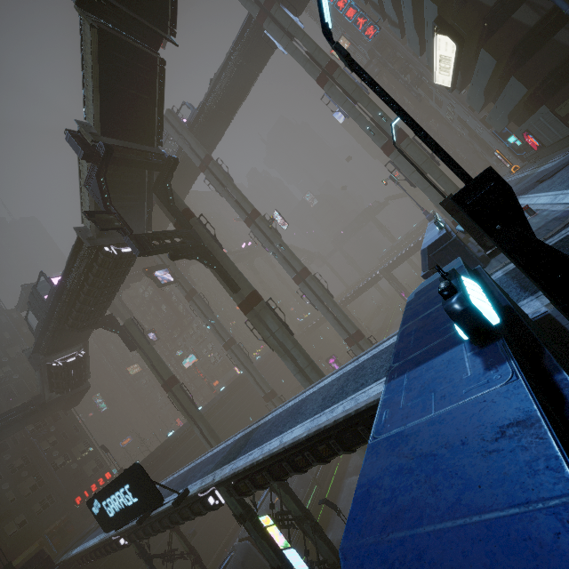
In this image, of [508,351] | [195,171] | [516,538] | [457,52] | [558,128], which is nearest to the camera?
[516,538]

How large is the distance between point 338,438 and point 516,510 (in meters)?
10.1

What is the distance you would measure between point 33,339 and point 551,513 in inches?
2415

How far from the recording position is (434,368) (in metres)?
2.54

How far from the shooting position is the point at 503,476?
126cm

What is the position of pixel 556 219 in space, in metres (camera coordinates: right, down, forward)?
(9.58, -2.31, 10.04)

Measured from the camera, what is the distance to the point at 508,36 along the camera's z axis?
19.7 meters

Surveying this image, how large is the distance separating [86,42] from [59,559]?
44644mm

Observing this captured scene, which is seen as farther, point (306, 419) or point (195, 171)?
point (195, 171)

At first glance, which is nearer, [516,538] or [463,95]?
[516,538]

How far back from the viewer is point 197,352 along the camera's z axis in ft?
237

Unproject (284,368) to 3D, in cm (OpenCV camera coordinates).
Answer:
(10, 1841, 6234)

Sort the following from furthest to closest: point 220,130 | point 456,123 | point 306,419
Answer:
point 456,123 → point 220,130 → point 306,419

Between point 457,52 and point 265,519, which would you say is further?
point 457,52

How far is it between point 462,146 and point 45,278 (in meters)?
70.7

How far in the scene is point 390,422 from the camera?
2285 millimetres

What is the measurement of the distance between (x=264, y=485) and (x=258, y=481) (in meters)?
0.52

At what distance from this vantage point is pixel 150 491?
12.1 metres

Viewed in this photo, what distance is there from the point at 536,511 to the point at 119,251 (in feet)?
86.0

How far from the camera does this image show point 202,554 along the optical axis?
110 feet

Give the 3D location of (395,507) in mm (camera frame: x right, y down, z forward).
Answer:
(598, 1204, 1538)

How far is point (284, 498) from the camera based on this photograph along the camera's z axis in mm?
16438

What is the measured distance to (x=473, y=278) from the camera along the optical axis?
13.8ft
